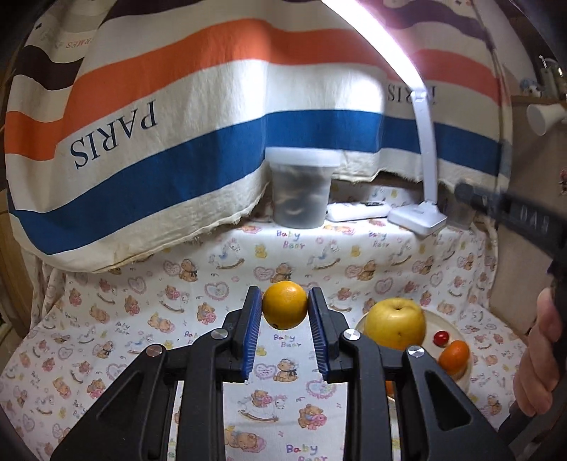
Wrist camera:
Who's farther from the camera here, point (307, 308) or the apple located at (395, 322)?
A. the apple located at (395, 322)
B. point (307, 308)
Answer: A
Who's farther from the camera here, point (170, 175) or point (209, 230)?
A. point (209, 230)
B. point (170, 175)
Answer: A
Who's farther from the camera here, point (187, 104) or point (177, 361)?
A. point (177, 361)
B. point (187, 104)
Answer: B
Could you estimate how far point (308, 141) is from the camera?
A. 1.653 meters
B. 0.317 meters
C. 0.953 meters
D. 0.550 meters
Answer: B
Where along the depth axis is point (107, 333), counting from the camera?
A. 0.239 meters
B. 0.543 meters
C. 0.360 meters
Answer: A
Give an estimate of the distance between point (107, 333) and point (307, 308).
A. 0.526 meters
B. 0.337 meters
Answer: B
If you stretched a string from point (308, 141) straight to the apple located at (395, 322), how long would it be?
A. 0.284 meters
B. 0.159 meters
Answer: A
